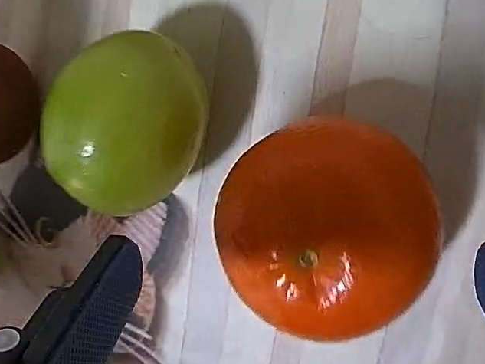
Of the orange at pixel x=329, y=224 and the apple at pixel x=124, y=116, the one farther from the camera is the apple.
In reality, the orange at pixel x=329, y=224 is 59 mm wide.
